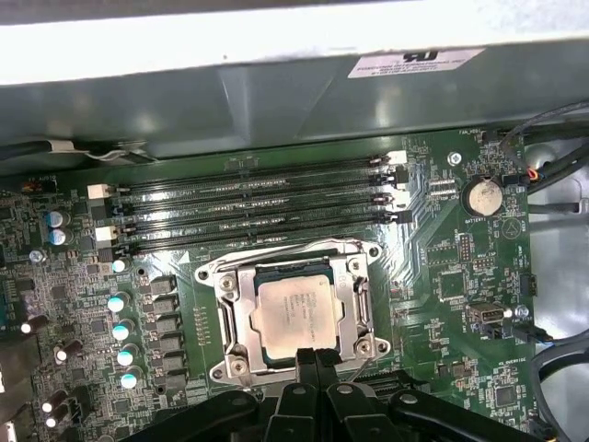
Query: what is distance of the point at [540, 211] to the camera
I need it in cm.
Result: 23.0cm
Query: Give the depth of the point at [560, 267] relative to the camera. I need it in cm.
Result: 23.3cm
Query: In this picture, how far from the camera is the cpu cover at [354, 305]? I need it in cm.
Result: 20.0cm
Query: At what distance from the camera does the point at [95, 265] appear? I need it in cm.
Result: 19.0cm
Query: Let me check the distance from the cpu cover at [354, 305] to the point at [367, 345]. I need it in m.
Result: 0.024m
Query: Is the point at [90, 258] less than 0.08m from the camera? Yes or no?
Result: No
